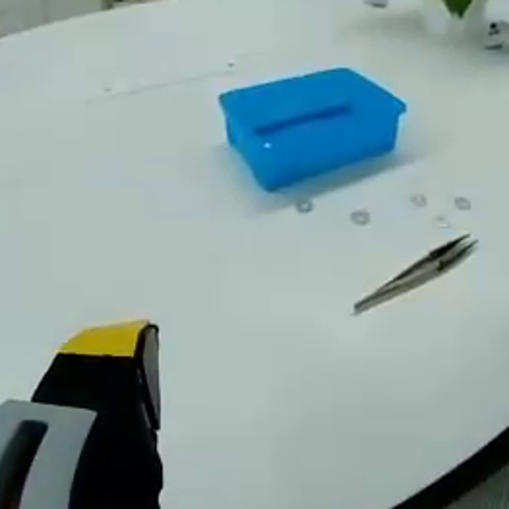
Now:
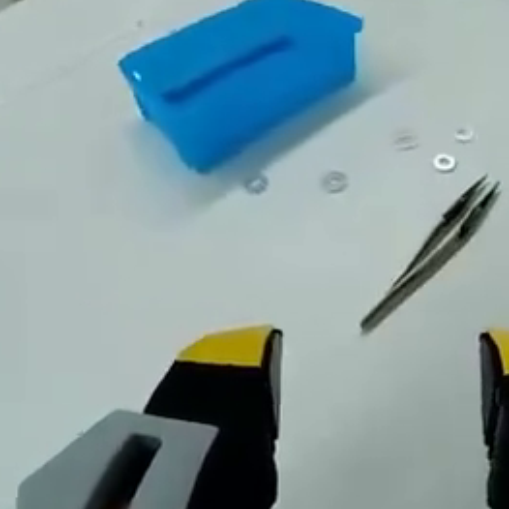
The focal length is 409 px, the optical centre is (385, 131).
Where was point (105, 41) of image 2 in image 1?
[196, 71]
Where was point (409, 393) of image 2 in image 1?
[374, 359]
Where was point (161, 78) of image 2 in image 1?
[250, 116]
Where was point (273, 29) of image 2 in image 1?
[340, 98]
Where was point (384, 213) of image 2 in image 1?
[390, 245]
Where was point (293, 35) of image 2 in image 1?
[353, 106]
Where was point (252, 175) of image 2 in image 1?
[304, 200]
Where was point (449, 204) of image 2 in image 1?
[437, 246]
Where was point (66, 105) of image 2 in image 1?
[162, 115]
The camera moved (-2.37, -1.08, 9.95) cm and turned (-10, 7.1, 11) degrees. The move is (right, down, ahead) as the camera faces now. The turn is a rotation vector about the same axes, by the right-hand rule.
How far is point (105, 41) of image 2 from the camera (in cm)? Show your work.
Match in image 1: (196, 71)
Lens distortion: too large to triangulate
Estimated depth ≈ 41.4 cm
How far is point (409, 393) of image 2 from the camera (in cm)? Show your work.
Match in image 1: (374, 359)
Lens distortion: too large to triangulate
Estimated depth ≈ 15.5 cm
